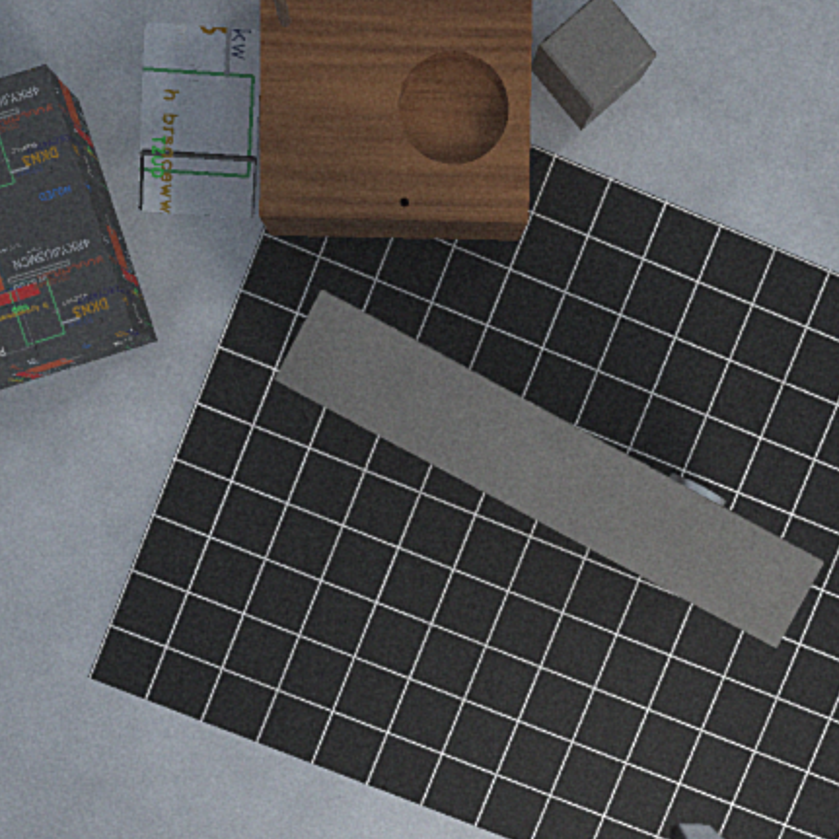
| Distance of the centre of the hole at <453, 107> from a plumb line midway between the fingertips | 193 millimeters |
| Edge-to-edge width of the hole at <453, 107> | 48 millimeters |
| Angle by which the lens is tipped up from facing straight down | 2 degrees |
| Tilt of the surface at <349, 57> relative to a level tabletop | 0 degrees |
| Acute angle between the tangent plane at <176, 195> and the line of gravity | 90 degrees |
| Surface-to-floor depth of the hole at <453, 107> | 16 millimeters |
